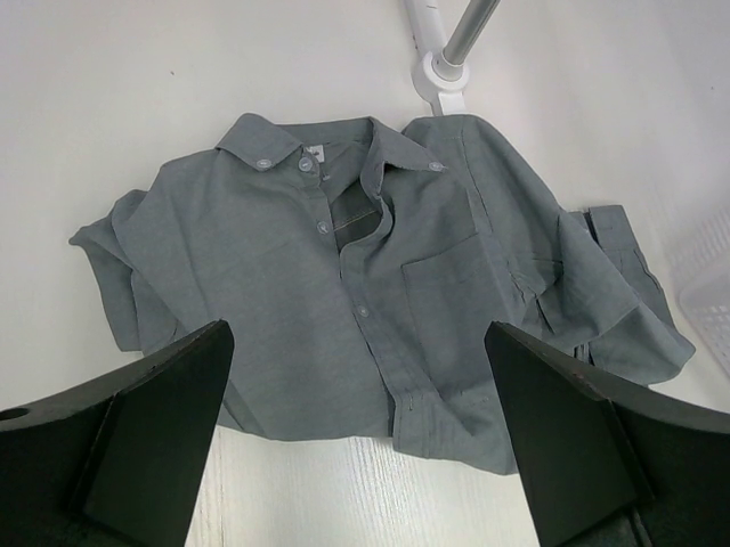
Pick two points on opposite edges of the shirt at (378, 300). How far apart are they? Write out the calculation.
Real span ≈ 35.8 cm
Opposite edges: (240, 426), (528, 166)
Span in pixels = √((528 − 240)² + (426 − 166)²) = 388 px
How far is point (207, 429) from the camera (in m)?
0.13
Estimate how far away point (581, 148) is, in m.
0.52
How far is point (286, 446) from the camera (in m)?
0.38
